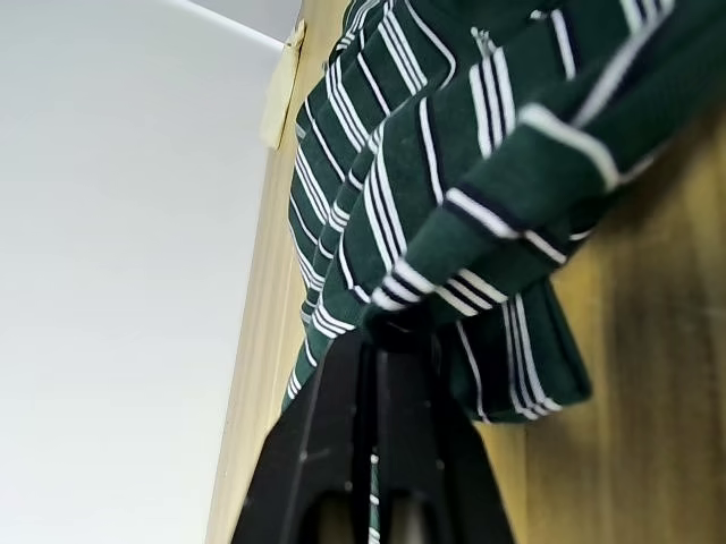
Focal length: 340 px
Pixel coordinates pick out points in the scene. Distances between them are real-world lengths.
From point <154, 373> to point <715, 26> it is 69.3cm.
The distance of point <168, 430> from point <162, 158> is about 49.2cm.
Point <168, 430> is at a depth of 57.2cm.
